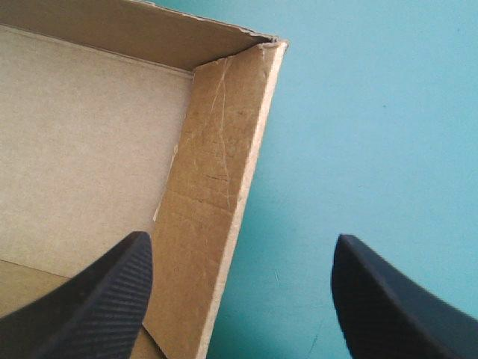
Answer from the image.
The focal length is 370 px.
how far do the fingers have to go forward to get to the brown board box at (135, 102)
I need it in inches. 7.0
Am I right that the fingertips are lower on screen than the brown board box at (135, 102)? yes
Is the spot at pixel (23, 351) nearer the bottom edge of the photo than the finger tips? yes
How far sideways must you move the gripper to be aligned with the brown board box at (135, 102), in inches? left: 3.2
